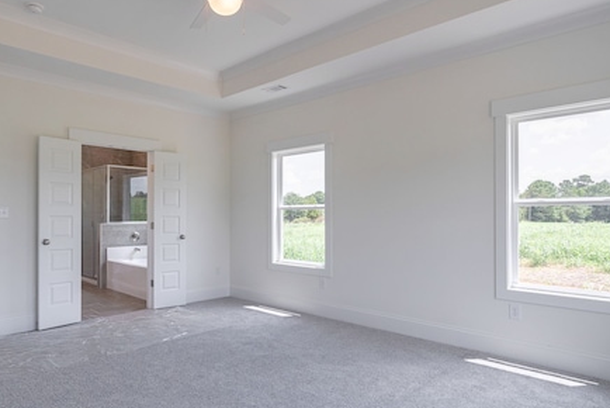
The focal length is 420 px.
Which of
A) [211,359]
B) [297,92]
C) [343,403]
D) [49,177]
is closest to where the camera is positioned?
[343,403]

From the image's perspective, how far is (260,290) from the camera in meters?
5.69

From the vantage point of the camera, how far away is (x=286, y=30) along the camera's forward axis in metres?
4.00

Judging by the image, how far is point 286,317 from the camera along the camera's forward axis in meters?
4.88

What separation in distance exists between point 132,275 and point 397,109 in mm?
4474

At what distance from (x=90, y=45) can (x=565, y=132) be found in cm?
436

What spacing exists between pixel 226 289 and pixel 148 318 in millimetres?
1518

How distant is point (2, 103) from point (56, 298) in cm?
208

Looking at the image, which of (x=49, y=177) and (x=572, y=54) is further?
(x=49, y=177)

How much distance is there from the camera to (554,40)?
350cm

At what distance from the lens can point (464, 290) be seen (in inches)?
155

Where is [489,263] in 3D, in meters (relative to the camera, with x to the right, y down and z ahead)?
(1.59, 0.52, 3.79)

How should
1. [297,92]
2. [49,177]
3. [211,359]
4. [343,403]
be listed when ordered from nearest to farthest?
1. [343,403]
2. [211,359]
3. [49,177]
4. [297,92]

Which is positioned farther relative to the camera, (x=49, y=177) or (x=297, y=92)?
(x=297, y=92)

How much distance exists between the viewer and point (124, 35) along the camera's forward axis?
3.99m

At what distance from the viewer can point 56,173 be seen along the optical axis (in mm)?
4266

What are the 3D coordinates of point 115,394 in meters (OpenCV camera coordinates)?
(-1.27, 1.28, 2.68)

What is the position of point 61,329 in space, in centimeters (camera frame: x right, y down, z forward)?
(-254, 131, 413)

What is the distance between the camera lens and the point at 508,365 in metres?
3.49

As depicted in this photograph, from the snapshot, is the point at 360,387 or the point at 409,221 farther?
the point at 409,221

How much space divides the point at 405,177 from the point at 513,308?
1.51 m

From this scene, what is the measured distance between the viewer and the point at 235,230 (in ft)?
19.8

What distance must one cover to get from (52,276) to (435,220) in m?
3.95
